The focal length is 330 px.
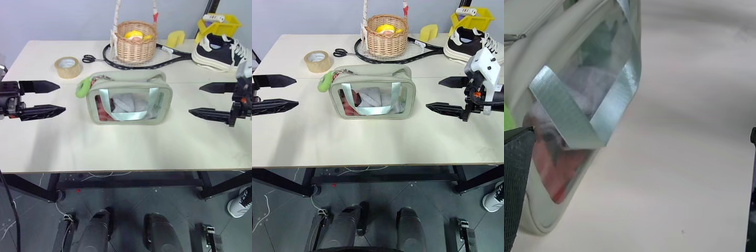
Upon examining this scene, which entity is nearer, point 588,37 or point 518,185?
point 518,185

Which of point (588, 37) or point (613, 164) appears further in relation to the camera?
point (613, 164)

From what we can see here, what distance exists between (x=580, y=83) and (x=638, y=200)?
120mm

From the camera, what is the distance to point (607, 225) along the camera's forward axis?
0.283 meters

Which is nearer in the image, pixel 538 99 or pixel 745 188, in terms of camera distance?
pixel 538 99

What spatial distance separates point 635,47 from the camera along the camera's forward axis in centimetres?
34.8

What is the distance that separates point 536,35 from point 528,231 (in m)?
0.163

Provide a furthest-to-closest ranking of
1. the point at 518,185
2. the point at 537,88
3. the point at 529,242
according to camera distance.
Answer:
the point at 529,242, the point at 537,88, the point at 518,185

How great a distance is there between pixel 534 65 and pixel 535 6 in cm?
8.3

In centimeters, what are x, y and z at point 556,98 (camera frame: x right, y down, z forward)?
(-5.1, -2.0, 22.5)

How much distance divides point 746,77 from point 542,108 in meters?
0.336

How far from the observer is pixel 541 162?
24.2cm

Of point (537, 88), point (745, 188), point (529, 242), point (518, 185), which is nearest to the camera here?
point (518, 185)

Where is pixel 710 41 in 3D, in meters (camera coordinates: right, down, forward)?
(0.130, -0.137, 0.526)

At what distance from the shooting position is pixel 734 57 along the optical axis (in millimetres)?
501

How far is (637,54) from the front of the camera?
354mm

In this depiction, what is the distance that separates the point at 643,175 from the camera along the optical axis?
32.6cm

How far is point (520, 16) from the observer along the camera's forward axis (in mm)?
244

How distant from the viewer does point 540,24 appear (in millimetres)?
246

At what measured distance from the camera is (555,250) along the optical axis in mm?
263

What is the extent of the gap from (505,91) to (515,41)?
0.043 metres

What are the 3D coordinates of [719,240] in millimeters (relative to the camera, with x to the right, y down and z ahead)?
(77, 98, 285)

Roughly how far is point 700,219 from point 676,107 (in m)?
0.150
